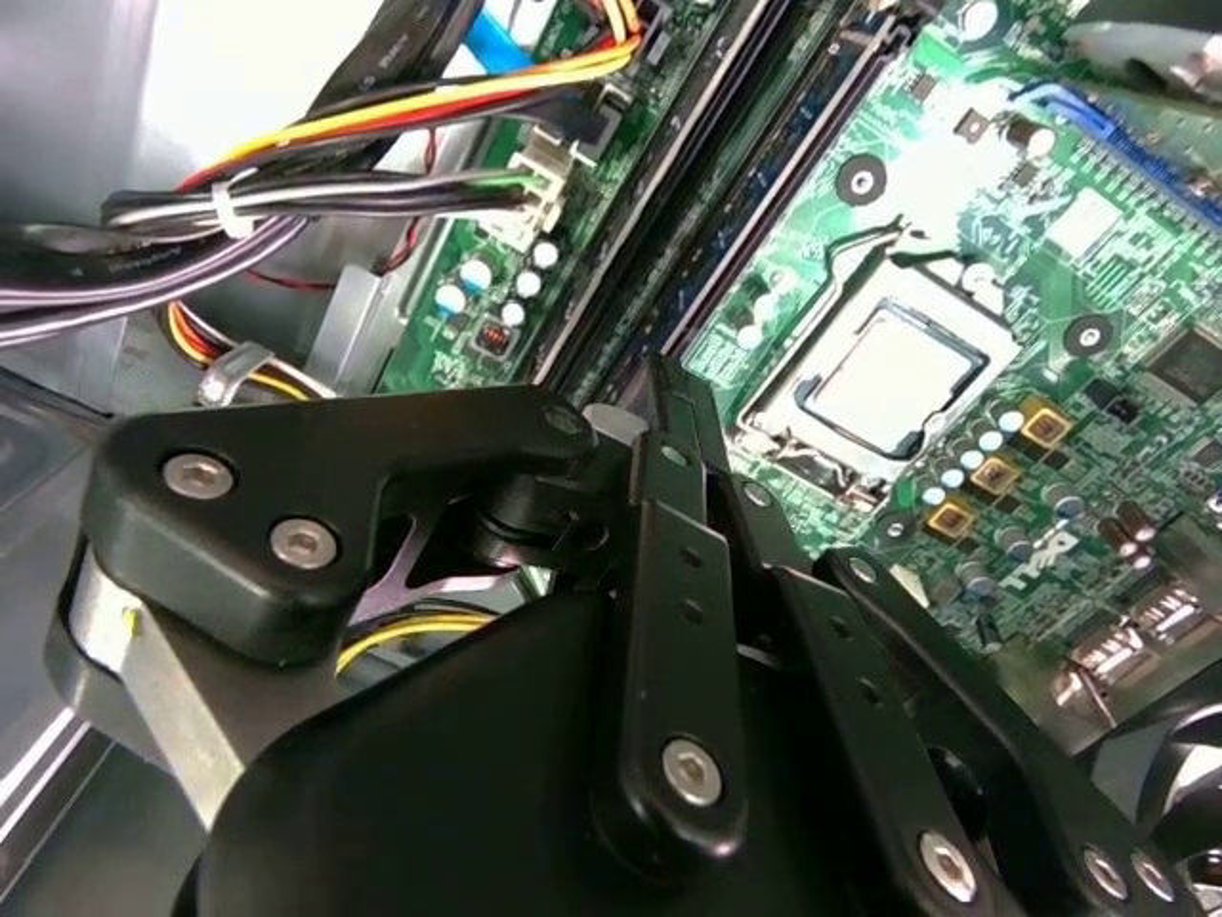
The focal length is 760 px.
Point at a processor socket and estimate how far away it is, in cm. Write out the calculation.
Position in the image: (898, 354)
Edge pixels: (825, 463), (948, 283)
Size in the image = sqrt((948 - 825)^2 + (463 - 283)^2) = 218 px
True size ≈ 5.8 cm
Depth = focal length * true size / size in the image = 760 * 5.8 / 218 = 20.2 cm
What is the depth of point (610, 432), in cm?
13.5
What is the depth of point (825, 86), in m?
0.161
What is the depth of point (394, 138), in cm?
13.9
